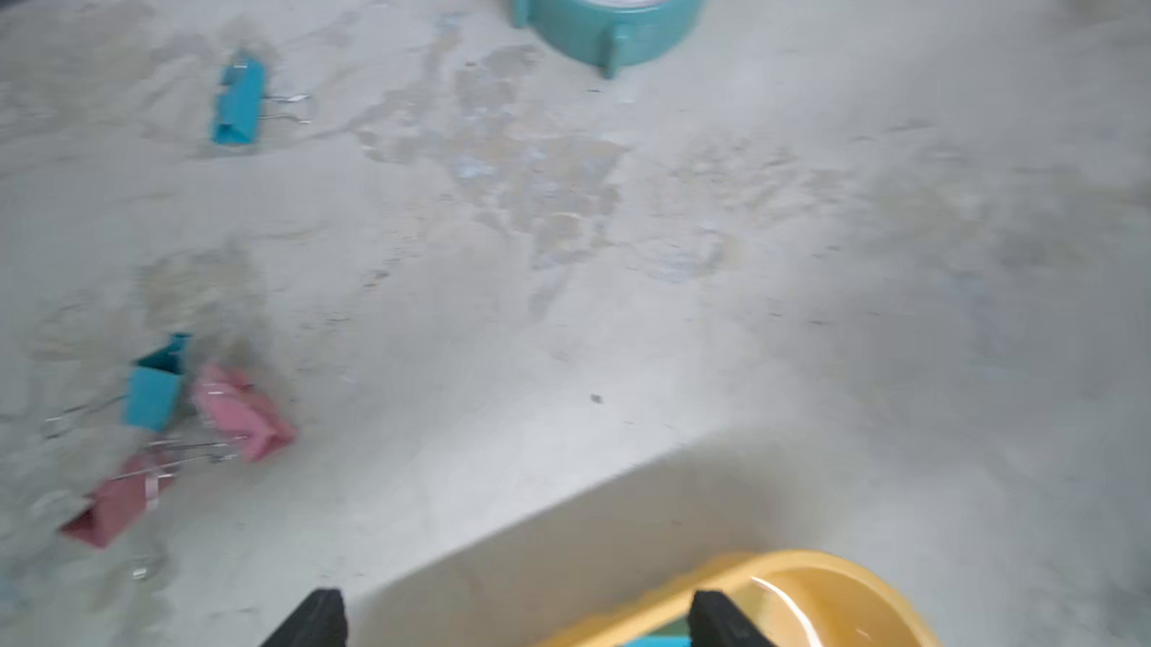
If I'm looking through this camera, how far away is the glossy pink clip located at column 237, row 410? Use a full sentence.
Along the camera's viewing axis, the glossy pink clip located at column 237, row 410 is 245 millimeters out.

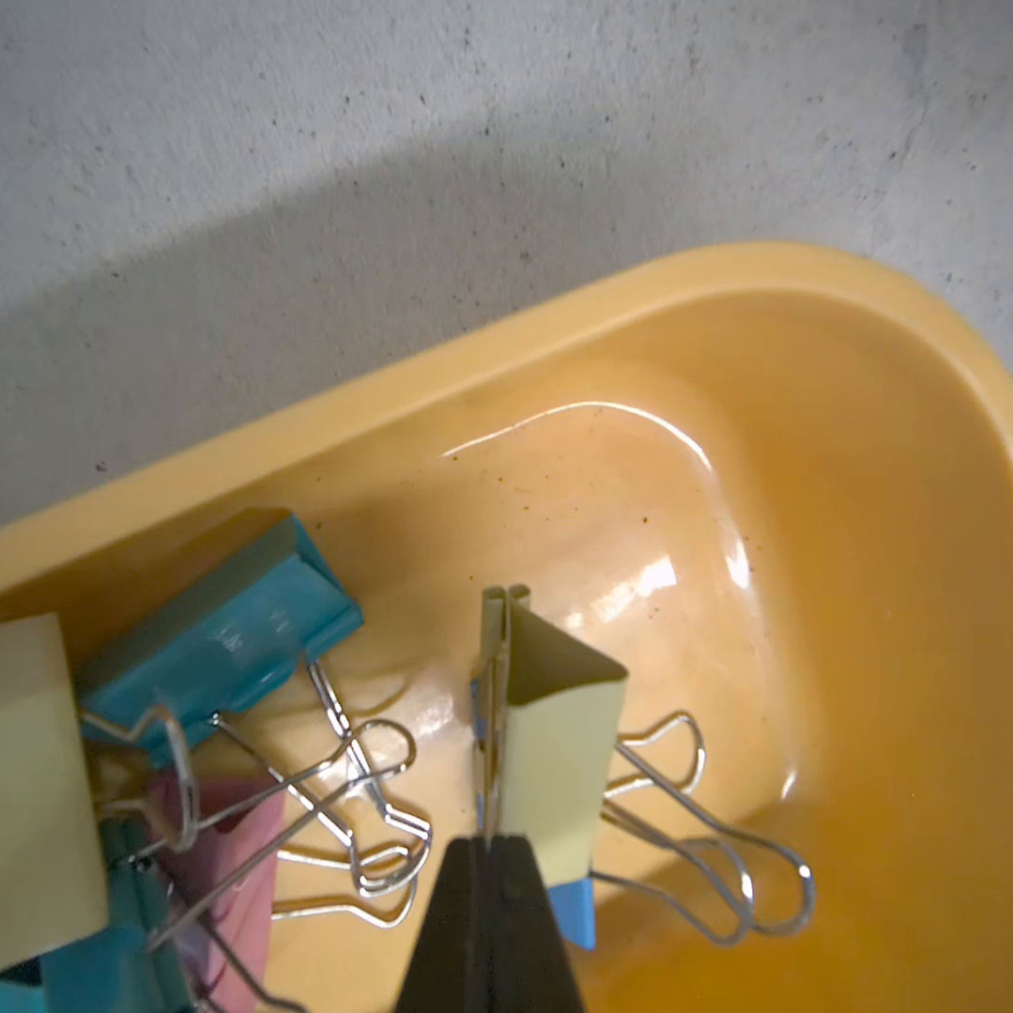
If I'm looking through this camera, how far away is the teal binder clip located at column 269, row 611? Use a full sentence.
Along the camera's viewing axis, the teal binder clip located at column 269, row 611 is 121 millimeters out.

